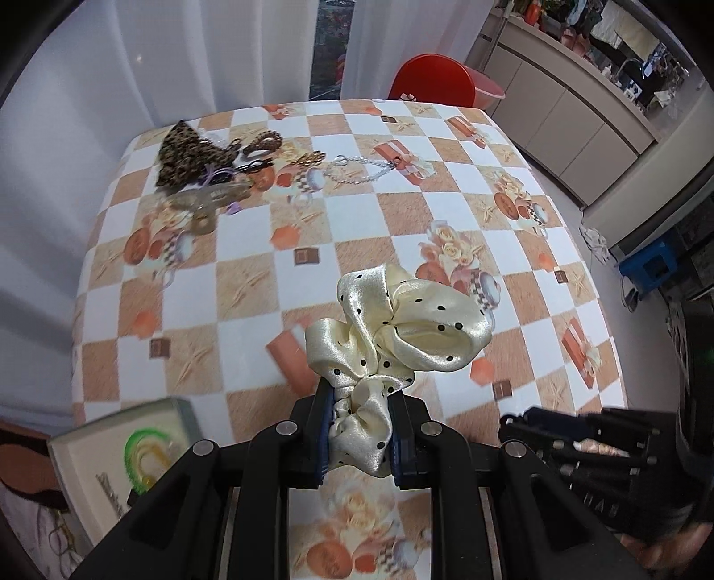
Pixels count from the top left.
* **lens-to-surface at (569, 361) distance:** 28.1 centimeters
* **lens-to-surface at (214, 225) distance:** 27.4 centimeters
* **lens-to-surface at (198, 239) distance:** 26.4 centimeters
* **lens-to-surface at (264, 367) distance:** 23.1 centimeters
* **lens-to-surface at (288, 377) distance:** 23.2 centimeters
* **lens-to-surface at (253, 205) distance:** 29.0 centimeters
